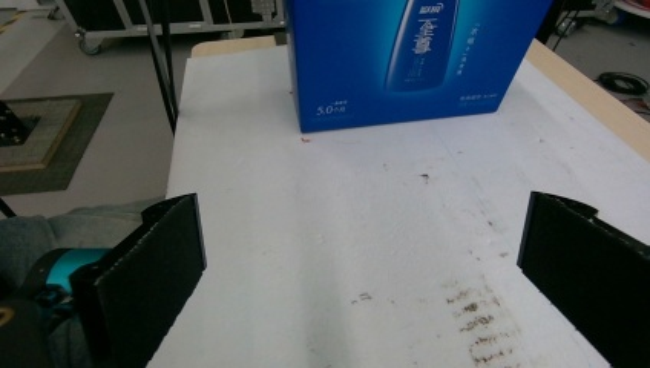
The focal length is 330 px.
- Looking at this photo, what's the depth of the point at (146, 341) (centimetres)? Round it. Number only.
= 7
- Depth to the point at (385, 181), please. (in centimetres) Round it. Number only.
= 34
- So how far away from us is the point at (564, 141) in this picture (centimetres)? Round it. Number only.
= 38
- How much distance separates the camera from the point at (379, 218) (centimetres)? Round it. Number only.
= 31
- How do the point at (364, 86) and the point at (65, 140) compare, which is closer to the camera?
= point at (364, 86)
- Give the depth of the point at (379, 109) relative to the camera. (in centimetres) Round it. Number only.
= 38
